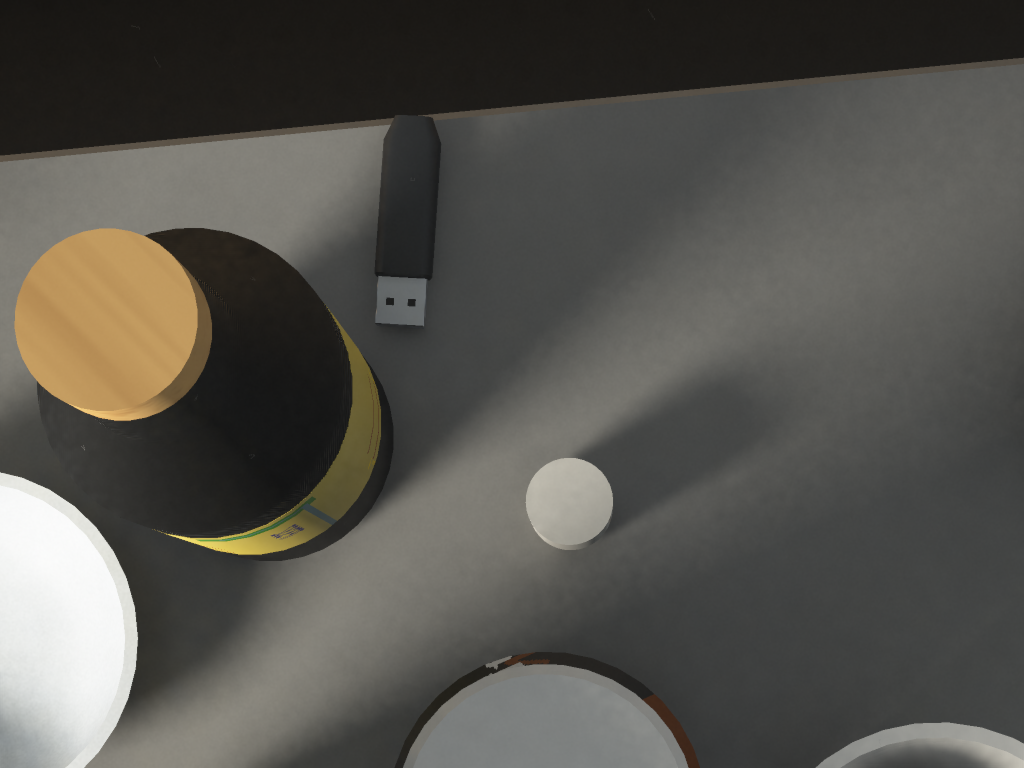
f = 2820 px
In this photo, of the plug at pixel x=407, y=221 and the bottle at pixel x=204, y=390, the more distant one is the plug.
Relative to the camera, the cap at pixel x=569, y=503 sits at a depth of 656 mm.
The distance from the bottle at pixel x=204, y=390 to the cap at pixel x=569, y=503 is 185 mm.
